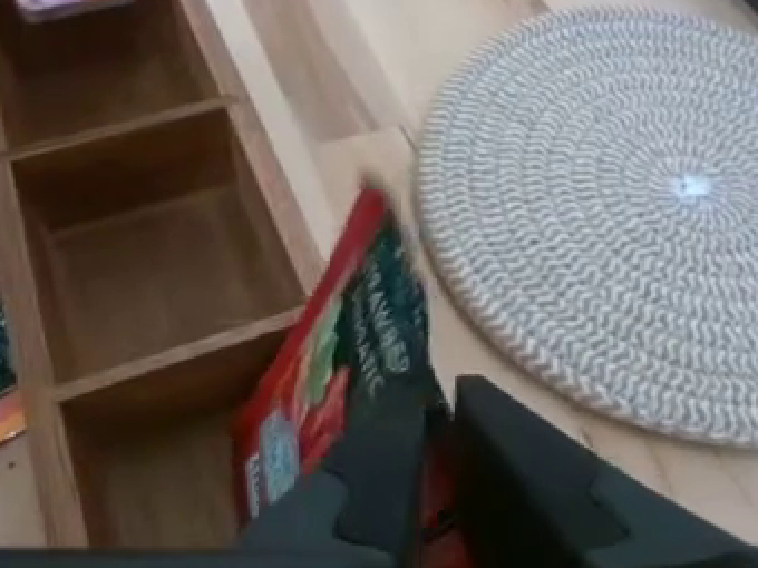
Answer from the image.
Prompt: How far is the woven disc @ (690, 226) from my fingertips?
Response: around 18.5 centimeters

